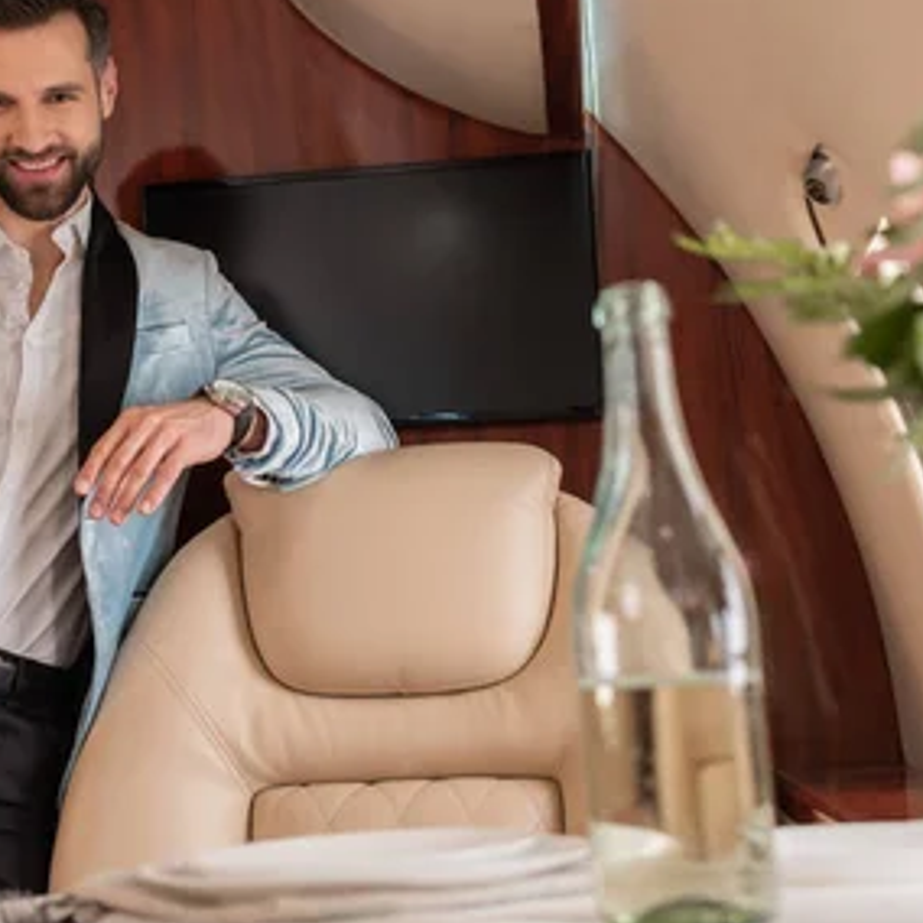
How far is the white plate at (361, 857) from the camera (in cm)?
89.3
